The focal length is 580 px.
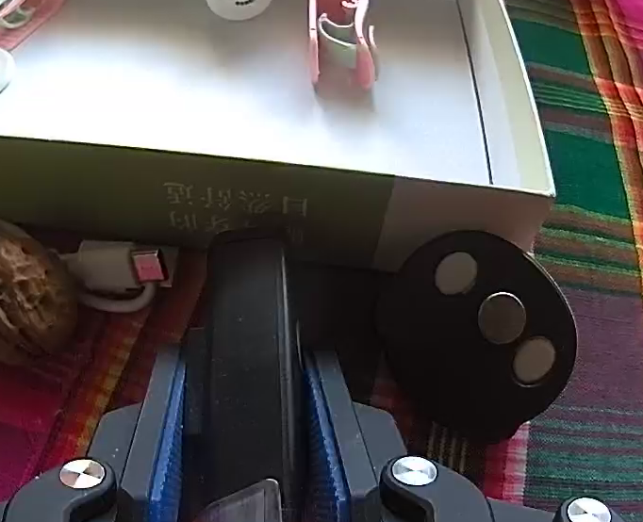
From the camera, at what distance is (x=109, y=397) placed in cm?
12.4

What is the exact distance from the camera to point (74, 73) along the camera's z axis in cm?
18.6

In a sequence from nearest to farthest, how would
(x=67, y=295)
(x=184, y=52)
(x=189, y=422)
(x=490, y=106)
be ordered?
(x=189, y=422), (x=67, y=295), (x=490, y=106), (x=184, y=52)

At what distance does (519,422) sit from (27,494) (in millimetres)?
96

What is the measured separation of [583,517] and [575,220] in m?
0.111

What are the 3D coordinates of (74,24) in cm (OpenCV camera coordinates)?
(-9.7, -9.5, 20.4)

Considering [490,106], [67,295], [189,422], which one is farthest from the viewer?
[490,106]

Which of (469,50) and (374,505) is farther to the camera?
(469,50)

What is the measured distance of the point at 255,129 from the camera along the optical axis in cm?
17.4

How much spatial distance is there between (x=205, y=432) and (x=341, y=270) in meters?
0.063

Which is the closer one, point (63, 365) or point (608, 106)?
point (63, 365)

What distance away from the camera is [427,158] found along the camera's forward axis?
17.1 cm

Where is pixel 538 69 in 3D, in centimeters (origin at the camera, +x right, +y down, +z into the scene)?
(8.7, -7.2, 20.8)

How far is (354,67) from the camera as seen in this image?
0.602 feet

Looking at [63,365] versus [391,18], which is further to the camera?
[391,18]

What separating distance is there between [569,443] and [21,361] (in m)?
0.128

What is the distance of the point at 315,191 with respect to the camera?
123 millimetres

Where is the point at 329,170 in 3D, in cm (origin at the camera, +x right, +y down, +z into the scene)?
(0.2, -1.8, 11.8)

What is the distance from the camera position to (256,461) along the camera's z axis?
0.094m

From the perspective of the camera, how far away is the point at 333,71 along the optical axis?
190 mm

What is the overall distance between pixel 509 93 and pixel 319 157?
2.32 inches

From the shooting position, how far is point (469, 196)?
12.0cm
